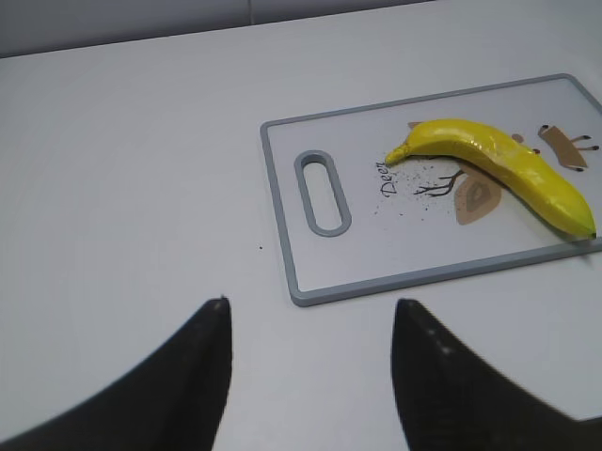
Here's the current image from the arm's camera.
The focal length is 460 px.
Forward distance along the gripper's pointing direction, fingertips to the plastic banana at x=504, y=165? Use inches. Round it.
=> 12 in
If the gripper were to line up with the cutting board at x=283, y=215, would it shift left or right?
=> left
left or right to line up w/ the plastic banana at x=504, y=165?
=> right
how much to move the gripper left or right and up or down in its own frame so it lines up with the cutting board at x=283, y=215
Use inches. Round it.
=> left: 1 in, down: 3 in
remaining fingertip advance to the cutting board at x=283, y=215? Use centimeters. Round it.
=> 30 cm
